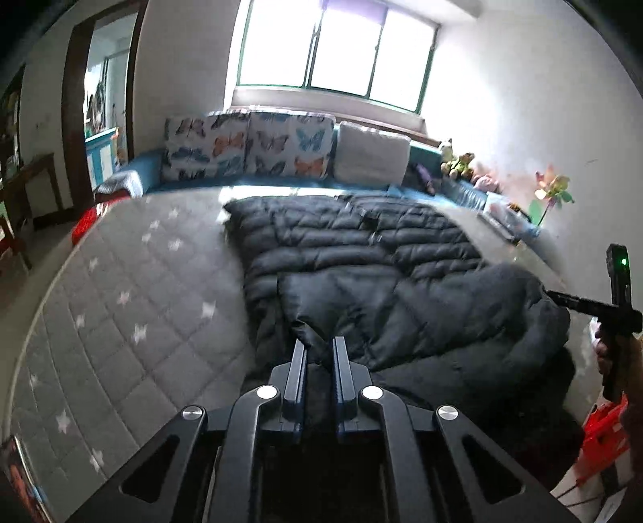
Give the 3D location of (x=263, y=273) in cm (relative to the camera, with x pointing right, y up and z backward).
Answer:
(-7.5, 0.2, -31.4)

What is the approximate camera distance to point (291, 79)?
2249mm

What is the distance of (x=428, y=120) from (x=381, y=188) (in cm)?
193.9

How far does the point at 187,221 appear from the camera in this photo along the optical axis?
46.7 centimetres

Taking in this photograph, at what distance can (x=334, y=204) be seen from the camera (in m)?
0.52

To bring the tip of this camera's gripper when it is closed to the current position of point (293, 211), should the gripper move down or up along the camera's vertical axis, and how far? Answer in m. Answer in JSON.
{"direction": "up", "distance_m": 0.156}

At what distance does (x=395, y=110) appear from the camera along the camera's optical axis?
8.676ft

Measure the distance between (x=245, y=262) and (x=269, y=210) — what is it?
12.7 cm

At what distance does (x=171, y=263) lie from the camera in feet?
1.19

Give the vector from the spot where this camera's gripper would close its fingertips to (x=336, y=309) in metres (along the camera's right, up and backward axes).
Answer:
(0.017, -0.003, -0.140)

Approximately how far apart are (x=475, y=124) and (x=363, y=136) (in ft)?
4.71

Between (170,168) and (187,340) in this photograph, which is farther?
(170,168)

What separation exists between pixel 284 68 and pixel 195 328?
310.9cm

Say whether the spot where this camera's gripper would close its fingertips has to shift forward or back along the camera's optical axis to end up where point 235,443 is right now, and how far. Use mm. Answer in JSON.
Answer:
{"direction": "back", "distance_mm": 80}

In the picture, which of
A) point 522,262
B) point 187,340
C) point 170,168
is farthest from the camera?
point 170,168

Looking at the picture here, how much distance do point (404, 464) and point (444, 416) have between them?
2.4 centimetres

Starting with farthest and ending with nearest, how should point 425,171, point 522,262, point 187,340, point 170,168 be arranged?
point 425,171 > point 170,168 > point 522,262 > point 187,340

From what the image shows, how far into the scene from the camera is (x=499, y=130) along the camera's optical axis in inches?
64.75

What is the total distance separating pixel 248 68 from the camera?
202.5cm

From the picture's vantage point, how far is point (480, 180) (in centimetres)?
188.4

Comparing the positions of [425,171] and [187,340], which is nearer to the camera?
[187,340]

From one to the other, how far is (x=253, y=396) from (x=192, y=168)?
1.99 m

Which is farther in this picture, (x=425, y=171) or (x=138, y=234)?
(x=425, y=171)

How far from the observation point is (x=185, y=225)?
0.45 meters

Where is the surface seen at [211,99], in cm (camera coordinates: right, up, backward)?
(-95.1, 150.8, -158.5)

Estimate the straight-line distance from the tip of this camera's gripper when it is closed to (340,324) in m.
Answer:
0.13

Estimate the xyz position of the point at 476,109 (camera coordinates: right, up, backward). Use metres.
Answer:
(1.701, 1.815, -1.865)
